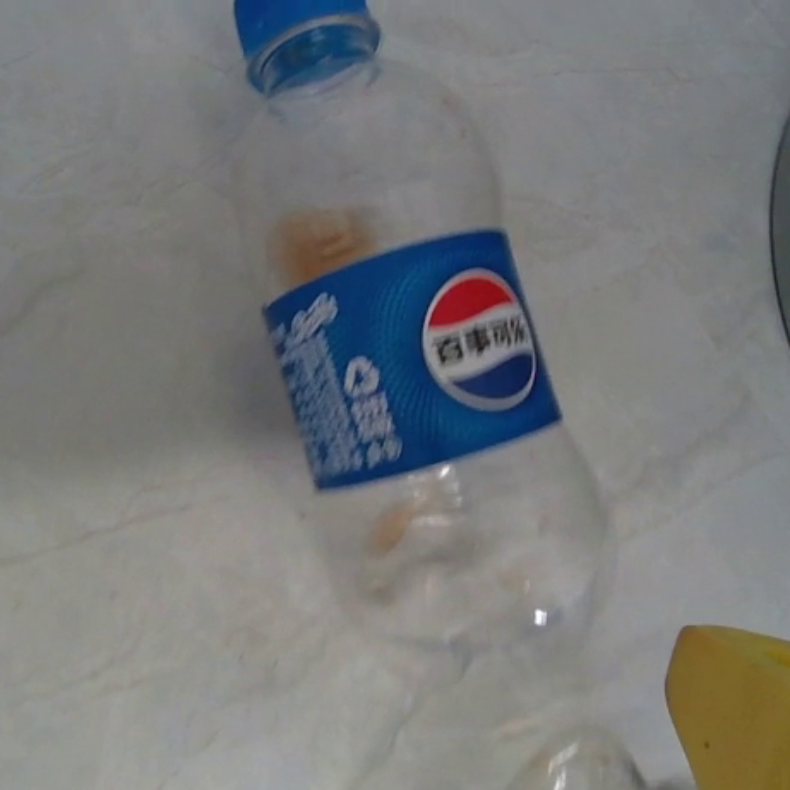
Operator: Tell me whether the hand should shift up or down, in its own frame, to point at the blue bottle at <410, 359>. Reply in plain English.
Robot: In the end effector's frame, the vertical direction toward the blue bottle at <410, 359> is up.
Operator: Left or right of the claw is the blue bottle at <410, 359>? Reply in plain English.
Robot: In this image, the blue bottle at <410, 359> sits on the gripper's right.
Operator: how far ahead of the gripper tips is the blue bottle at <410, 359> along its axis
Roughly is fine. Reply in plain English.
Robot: The along-axis distance from the fingertips to the blue bottle at <410, 359> works out to 5 cm.
